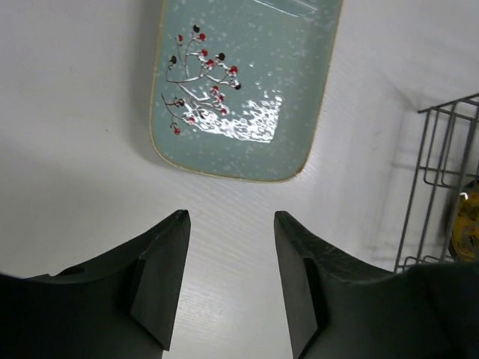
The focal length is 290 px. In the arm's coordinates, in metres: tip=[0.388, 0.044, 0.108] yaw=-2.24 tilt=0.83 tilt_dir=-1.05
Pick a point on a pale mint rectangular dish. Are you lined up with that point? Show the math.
Pale mint rectangular dish: at (242, 65)
Where the gripper would land if it went straight down: (189, 188)
Gap right in the picture: about 0.044 m
Gap up in the picture: about 0.099 m
Picture right, in the arm's axes = (cos(yaw), sin(yaw)) = (cos(-2.24), sin(-2.24)) = (-0.620, -0.784)
Picture up, in the arm's axes = (-sin(yaw), cos(yaw)) = (0.784, -0.620)
Move = gap right * picture right + gap up * picture up = 0.044 * (-0.620, -0.784) + 0.099 * (0.784, -0.620) = (0.050, -0.096) m
Target = tip + move = (0.388, 0.044) + (0.050, -0.096) = (0.438, -0.052) m
Length of the move = sqrt(0.050^2 + (-0.096)^2) = 0.108 m
Lined up (within 0.02 m)? 0.108 >= 0.02, so no
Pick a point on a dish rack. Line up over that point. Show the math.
Dish rack: at (444, 172)
Where the gripper would land if it went straight down: (189, 188)
Gap right in the picture: about 0.315 m
Gap up in the picture: about 0.002 m
Picture right, in the arm's axes = (cos(yaw), sin(yaw)) = (cos(-2.24), sin(-2.24)) = (-0.620, -0.784)
Picture up, in the arm's axes = (-sin(yaw), cos(yaw)) = (0.784, -0.620)
Move = gap right * picture right + gap up * picture up = 0.315 * (-0.620, -0.784) + 0.002 * (0.784, -0.620) = (-0.194, -0.248) m
Target = tip + move = (0.388, 0.044) + (-0.194, -0.248) = (0.194, -0.204) m
Length of the move = sqrt((-0.194)^2 + (-0.248)^2) = 0.315 m
Lined up already (within 0.02 m)? 0.315 >= 0.02, so no
